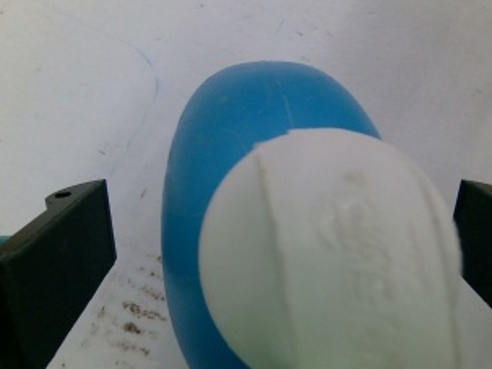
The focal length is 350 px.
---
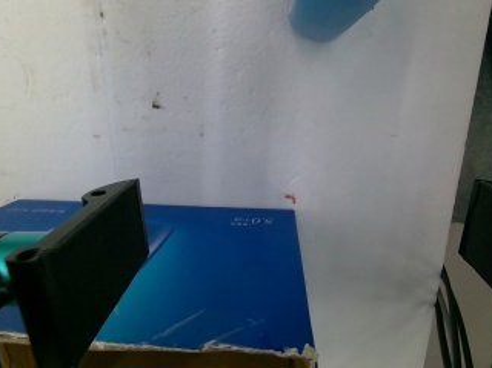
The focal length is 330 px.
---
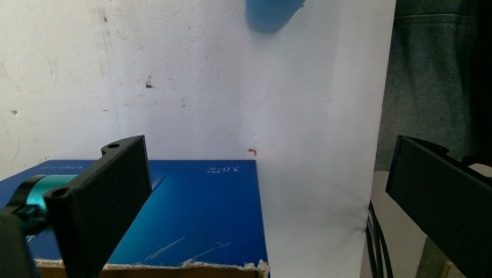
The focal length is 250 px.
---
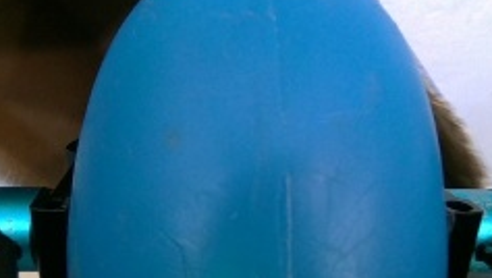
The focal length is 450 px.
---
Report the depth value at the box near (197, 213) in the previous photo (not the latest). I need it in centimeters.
approx. 18.8 centimeters
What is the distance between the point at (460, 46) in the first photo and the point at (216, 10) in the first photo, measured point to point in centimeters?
approx. 18.2 centimeters
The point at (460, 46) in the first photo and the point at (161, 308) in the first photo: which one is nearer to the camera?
the point at (161, 308) in the first photo
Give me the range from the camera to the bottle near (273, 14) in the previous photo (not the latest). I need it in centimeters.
approx. 25.2 centimeters
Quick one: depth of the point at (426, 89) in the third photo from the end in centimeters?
approx. 25.4 centimeters
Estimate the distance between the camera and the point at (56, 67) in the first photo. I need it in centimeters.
approx. 24.1 centimeters
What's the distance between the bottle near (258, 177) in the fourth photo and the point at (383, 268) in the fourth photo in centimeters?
approx. 2.2 centimeters
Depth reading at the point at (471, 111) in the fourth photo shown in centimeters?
approx. 30.4 centimeters
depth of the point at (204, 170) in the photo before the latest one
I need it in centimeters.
approx. 26.4 centimeters
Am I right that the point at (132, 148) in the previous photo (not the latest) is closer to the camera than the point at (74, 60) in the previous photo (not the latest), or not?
yes
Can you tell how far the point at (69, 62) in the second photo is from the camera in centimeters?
approx. 27.1 centimeters
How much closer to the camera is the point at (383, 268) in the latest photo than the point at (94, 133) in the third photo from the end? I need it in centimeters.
22.0 centimeters
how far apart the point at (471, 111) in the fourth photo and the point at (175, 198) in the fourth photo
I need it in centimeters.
approx. 28.6 centimeters
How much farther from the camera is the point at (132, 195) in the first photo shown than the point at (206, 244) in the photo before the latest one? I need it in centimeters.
7.4 centimeters
